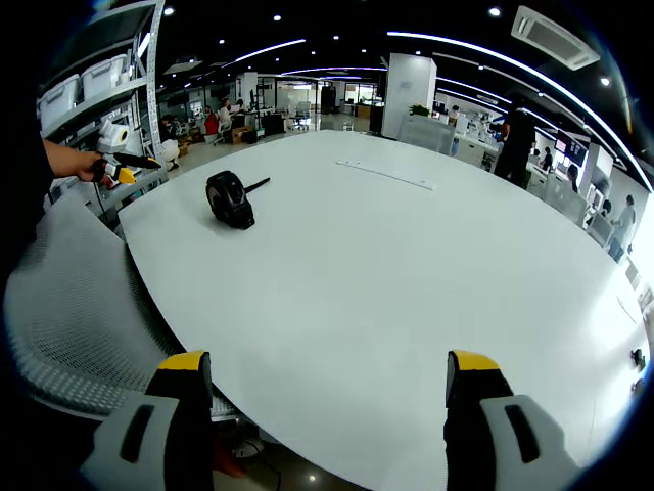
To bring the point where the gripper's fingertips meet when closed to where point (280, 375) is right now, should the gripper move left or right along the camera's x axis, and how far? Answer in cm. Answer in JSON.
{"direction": "left", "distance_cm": 4.9}

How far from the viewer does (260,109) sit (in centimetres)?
414.0

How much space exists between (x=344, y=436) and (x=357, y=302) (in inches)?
5.65

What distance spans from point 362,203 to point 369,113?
20.551ft

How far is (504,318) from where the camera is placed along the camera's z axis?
0.691 feet

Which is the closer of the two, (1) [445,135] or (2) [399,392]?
(2) [399,392]

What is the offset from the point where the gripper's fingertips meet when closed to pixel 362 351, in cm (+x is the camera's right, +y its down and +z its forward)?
(2.6, 3.3, 6.5)

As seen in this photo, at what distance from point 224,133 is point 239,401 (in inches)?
200.66

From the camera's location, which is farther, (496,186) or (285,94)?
(285,94)

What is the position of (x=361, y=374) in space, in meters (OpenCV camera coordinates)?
(0.027, 0.111, 0.172)

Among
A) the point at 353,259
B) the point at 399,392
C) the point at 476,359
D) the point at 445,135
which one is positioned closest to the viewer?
the point at 476,359

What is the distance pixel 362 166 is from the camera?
0.601 meters

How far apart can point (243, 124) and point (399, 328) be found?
504.3 cm

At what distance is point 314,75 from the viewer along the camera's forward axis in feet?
15.985

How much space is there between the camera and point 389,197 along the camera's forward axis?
0.443 m

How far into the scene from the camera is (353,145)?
823 millimetres

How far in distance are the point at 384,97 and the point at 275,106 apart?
291.4 centimetres

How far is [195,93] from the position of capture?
3981 millimetres

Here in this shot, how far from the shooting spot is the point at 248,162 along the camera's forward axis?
24.49 inches

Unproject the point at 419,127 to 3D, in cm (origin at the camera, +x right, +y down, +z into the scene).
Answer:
(69.9, -99.1, 139.8)

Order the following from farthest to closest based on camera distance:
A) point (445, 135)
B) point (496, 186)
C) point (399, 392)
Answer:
point (445, 135) > point (496, 186) > point (399, 392)

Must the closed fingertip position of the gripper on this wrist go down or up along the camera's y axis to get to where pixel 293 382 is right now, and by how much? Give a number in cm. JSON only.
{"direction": "down", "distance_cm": 5.2}

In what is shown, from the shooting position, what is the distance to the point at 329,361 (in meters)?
0.182

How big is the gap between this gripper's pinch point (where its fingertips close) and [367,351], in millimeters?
80

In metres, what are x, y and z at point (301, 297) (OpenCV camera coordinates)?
(-0.033, 0.050, 0.238)

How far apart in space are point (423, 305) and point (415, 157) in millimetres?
742

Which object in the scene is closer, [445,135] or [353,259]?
[353,259]
